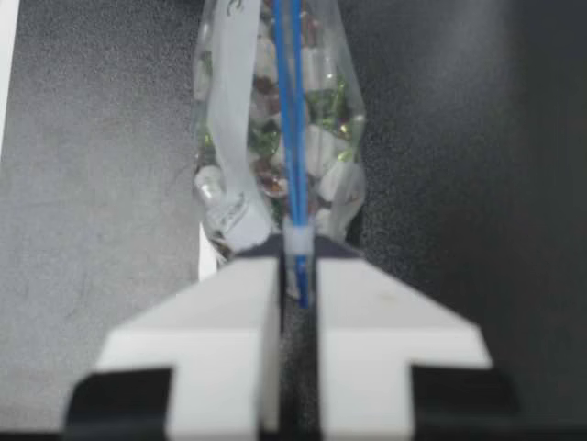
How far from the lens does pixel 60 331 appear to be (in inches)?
10.65

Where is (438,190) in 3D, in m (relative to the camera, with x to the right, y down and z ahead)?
(0.076, -0.020, 0.302)

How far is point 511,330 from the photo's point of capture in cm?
29.0

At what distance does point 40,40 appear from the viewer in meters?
0.300

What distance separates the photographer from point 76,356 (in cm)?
26.9

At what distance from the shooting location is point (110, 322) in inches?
10.74

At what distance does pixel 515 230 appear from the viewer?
0.301m

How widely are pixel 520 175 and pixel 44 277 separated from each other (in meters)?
0.245

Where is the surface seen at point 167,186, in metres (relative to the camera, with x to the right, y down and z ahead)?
(-0.061, -0.021, 0.288)

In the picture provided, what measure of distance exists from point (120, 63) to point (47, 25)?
0.044 meters

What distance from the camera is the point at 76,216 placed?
282mm

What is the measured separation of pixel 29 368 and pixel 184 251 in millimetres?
88

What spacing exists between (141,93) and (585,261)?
244mm

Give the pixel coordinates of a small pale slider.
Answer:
(297, 241)

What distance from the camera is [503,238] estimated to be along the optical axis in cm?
29.9
